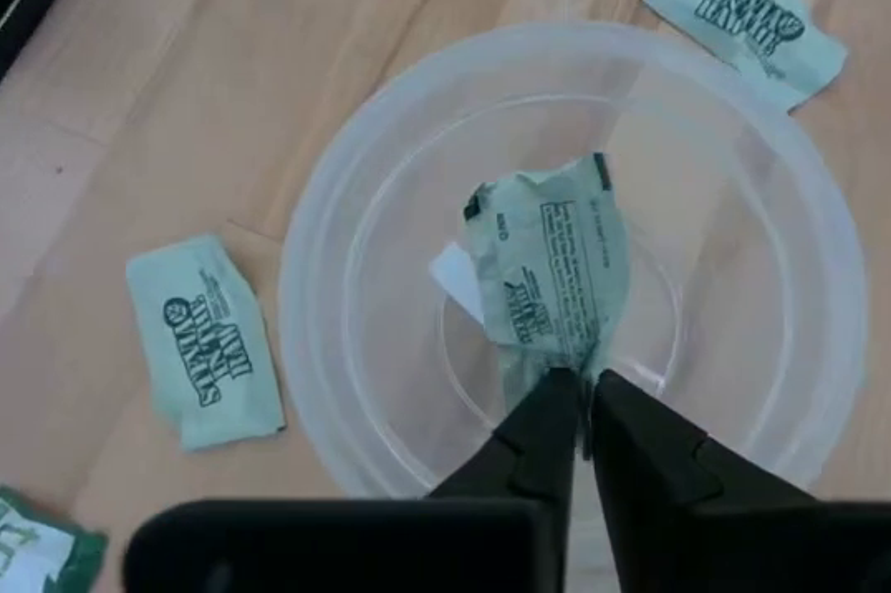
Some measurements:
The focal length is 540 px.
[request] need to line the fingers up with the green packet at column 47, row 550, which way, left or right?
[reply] left
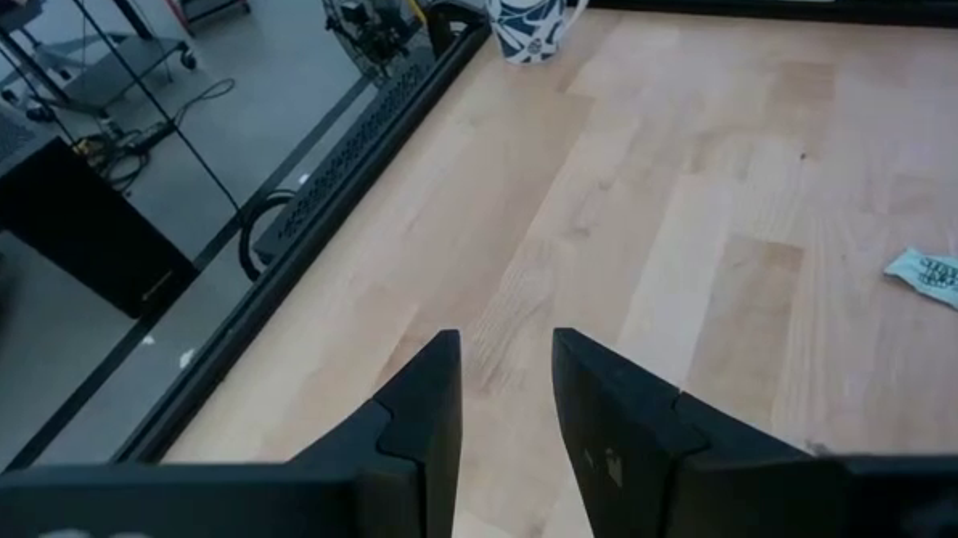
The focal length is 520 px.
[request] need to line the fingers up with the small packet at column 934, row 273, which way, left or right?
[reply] right
